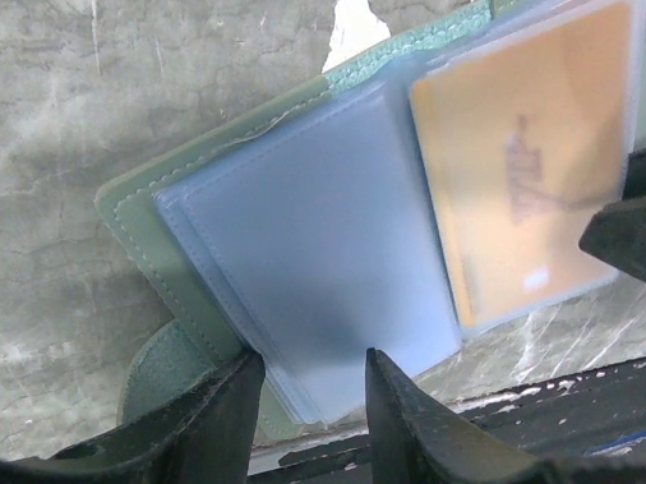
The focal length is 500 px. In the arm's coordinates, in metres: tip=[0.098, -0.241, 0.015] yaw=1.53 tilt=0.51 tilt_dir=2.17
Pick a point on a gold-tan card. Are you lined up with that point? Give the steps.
Gold-tan card: pixel (522, 124)
Where the gripper would land: (328, 355)
Error right in the image ≈ 0.055 m
Error up in the image ≈ 0.063 m
Image right, in the arm's axes = (cos(yaw), sin(yaw)) = (cos(1.53), sin(1.53)) = (0.041, 0.999)
Image up, in the arm's axes = (-sin(yaw), cos(yaw)) = (-0.999, 0.041)
Move = error right * image right + error up * image up = 0.055 * (0.041, 0.999) + 0.063 * (-0.999, 0.041) = (-0.061, 0.058) m
New position = tip + move = (0.098, -0.241) + (-0.061, 0.058) = (0.037, -0.183) m
Length of the move = sqrt((-0.061)^2 + 0.058^2) = 0.084 m
Lined up (within 0.02 m)? 0.084 >= 0.02, so no
